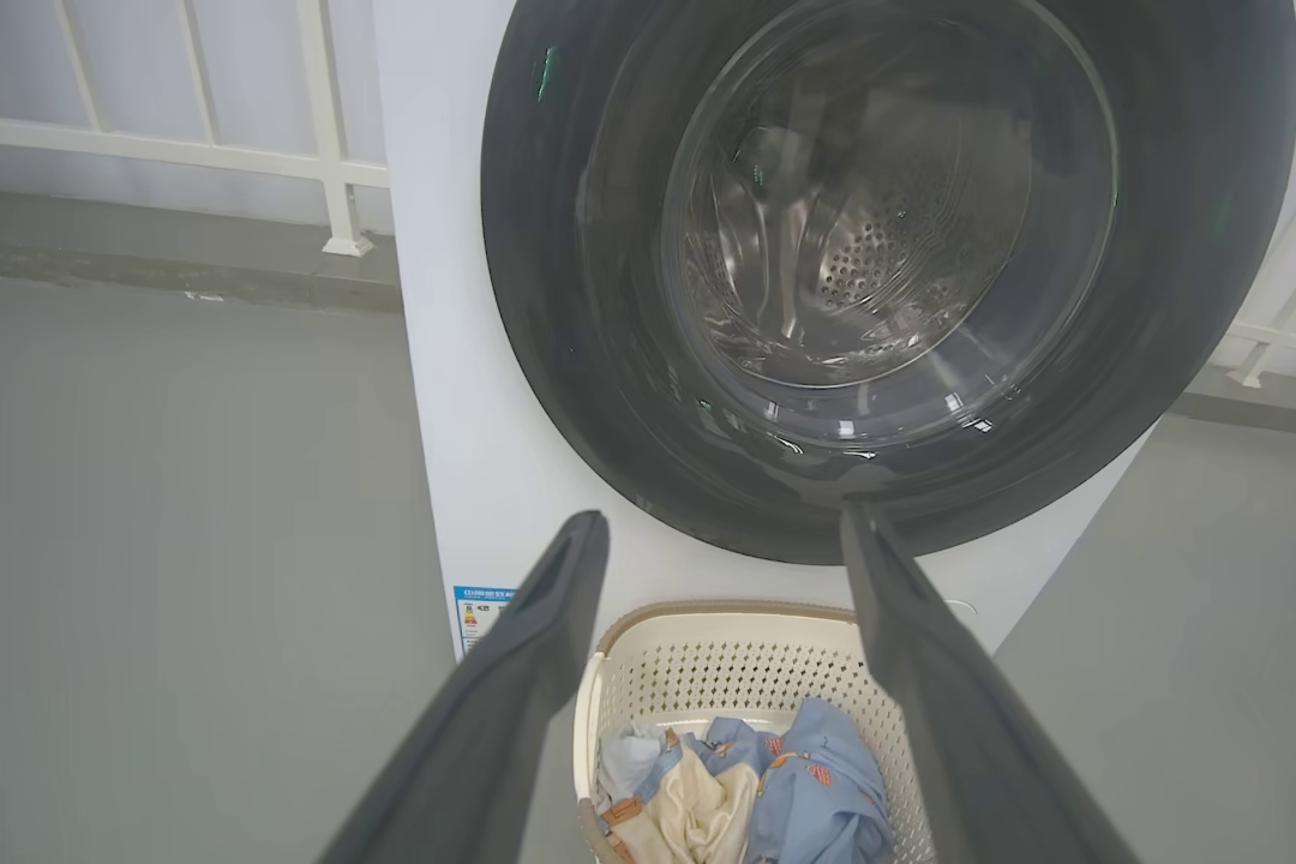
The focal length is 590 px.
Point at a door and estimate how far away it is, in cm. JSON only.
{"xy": [551, 299], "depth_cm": 34.5}
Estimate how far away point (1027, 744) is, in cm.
6.3
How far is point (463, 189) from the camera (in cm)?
33.4
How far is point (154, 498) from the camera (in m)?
0.664
